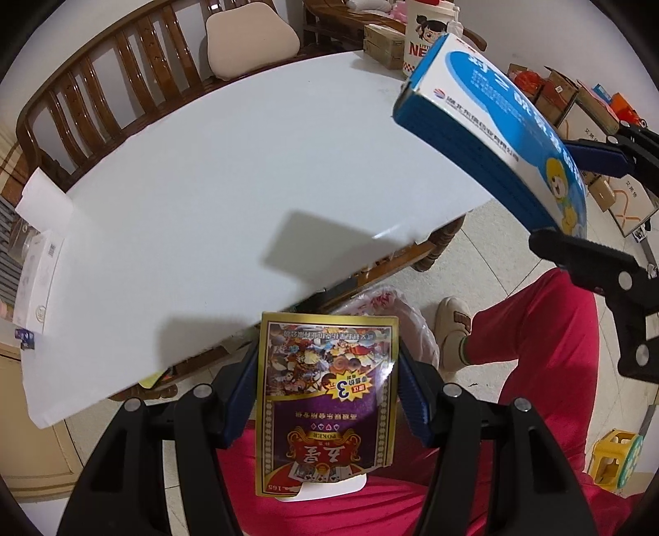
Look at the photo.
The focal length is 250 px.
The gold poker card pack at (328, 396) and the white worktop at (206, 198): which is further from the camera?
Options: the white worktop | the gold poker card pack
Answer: the white worktop
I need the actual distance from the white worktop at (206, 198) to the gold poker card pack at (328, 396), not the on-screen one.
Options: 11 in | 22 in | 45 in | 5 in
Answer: 11 in
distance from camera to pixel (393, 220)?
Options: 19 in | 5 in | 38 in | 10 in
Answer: 10 in
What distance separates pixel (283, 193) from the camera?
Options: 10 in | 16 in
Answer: 10 in
